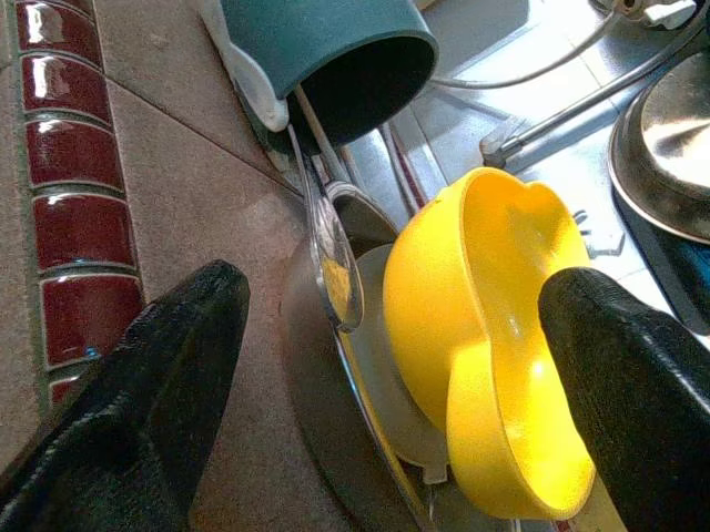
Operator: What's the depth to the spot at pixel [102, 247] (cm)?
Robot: 10.2 cm.
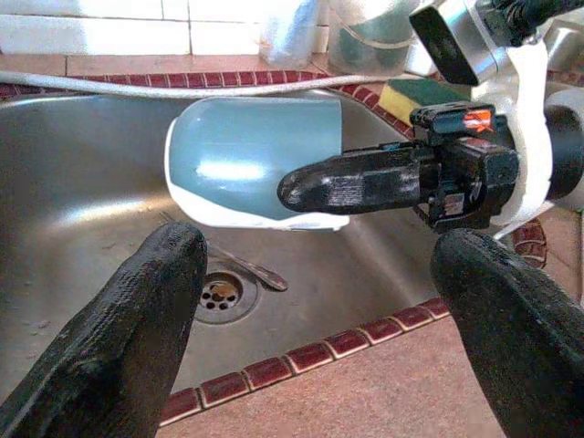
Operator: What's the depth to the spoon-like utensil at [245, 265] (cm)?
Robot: 41.2 cm.
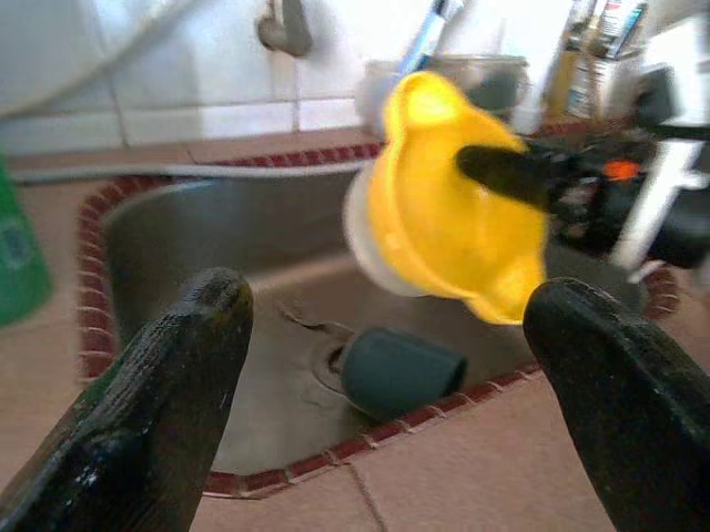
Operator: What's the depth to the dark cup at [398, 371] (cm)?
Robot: 37.1 cm.
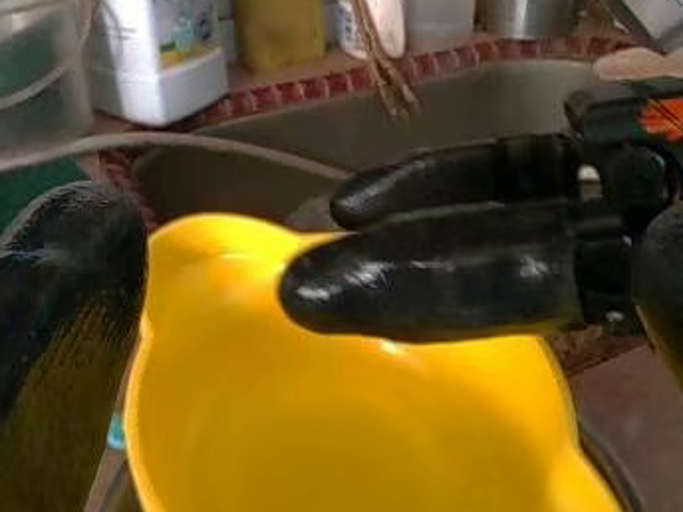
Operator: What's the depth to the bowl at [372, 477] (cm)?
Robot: 21.7 cm.
